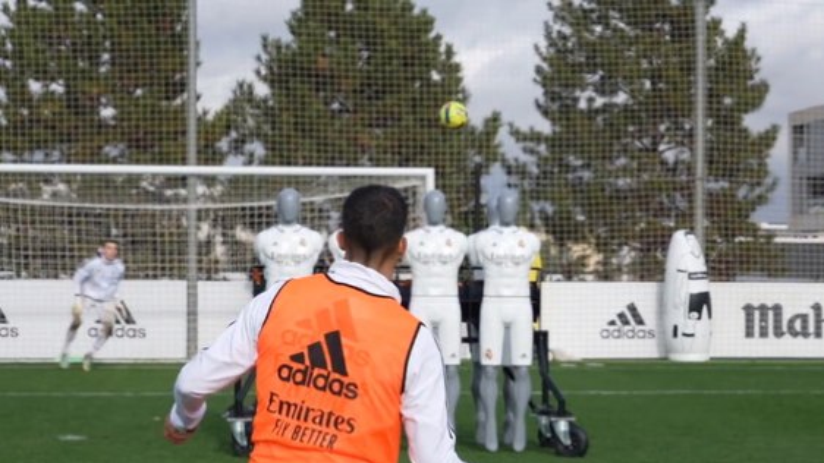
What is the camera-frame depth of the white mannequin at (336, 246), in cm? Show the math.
Opposite edges: (334, 231), (339, 260)
Real size parallel to the image plane ≈ 25.3 cm
Apparent size = √((339 - 334)² + (260 - 231)²) = 29 px
Focal length ≈ 1230 px
Depth = focal length × real size / apparent size = 1230 × 25.3 / 29 = 1073.1 cm
